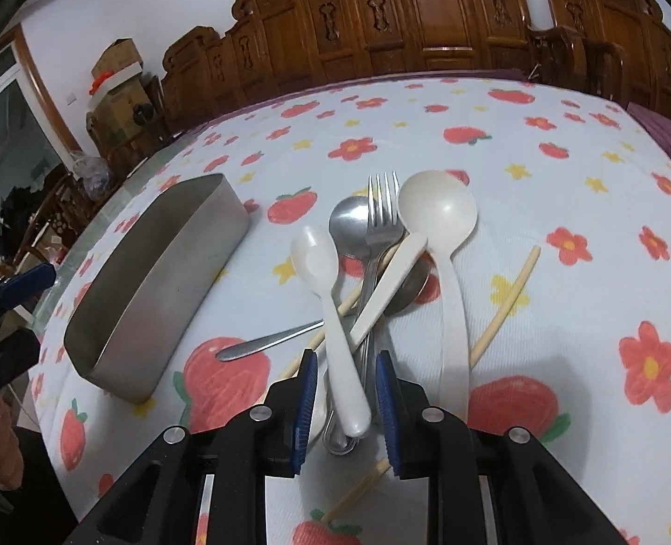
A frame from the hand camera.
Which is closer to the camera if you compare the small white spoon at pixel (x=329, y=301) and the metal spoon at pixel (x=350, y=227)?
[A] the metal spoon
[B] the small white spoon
B
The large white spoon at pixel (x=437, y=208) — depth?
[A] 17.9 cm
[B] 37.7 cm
A
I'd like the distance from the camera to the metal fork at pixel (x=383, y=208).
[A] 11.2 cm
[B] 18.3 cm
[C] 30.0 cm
B
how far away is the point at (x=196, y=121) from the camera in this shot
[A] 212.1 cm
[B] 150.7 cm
B
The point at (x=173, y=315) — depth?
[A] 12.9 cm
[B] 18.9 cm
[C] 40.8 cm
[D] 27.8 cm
B
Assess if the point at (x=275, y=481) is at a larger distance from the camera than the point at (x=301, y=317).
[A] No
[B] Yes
A
